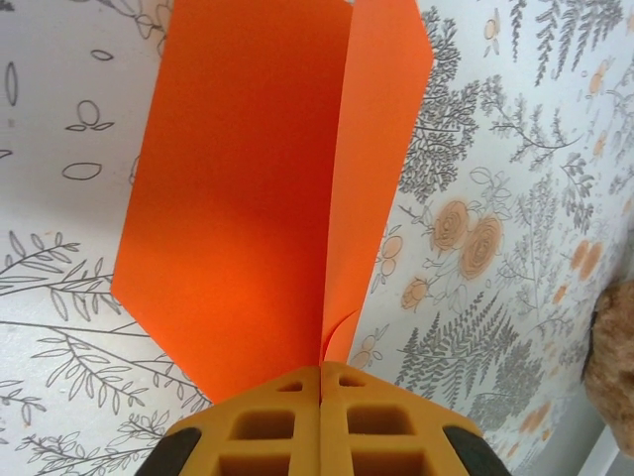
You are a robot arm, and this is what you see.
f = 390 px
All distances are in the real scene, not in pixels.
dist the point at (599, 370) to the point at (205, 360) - 536 mm
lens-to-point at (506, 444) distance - 421 mm
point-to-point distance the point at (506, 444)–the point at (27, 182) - 494 mm
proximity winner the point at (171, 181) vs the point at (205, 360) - the point at (171, 181)
